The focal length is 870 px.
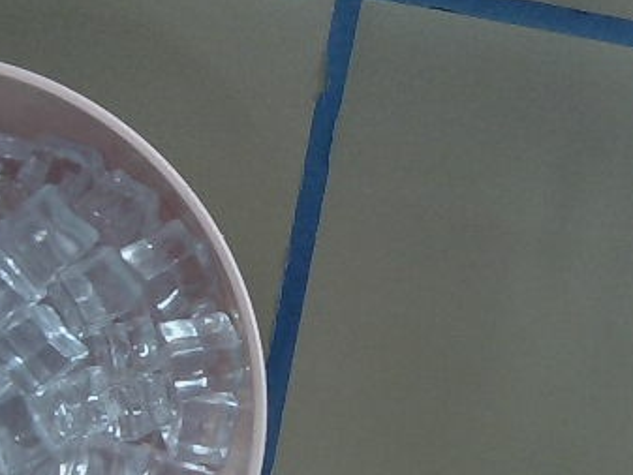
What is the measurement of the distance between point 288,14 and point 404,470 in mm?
185

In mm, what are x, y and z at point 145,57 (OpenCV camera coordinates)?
(-66, -70, 346)

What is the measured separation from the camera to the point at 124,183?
0.952 ft

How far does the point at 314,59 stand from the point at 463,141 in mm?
66

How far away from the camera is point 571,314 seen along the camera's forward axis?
34.0 cm

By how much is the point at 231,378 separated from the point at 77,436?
56mm

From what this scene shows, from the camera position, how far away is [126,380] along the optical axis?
288mm

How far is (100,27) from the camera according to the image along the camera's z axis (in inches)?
13.64

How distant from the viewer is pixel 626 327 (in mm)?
339

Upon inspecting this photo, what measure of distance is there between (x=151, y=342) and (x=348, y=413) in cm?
9.2

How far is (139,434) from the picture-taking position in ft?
0.944

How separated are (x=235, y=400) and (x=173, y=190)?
2.95 inches

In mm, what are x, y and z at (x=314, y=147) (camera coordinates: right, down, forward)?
(-1, -35, 343)

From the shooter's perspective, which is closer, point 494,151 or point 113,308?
point 113,308

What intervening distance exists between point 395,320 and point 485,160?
7.2 centimetres

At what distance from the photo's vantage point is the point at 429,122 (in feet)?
1.126

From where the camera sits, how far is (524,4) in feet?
1.129

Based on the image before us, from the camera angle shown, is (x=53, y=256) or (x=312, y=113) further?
(x=312, y=113)

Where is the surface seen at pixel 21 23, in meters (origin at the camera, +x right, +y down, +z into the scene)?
(-0.114, -0.083, 0.347)

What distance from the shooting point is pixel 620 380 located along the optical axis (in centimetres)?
33.9

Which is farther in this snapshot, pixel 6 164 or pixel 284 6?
pixel 284 6
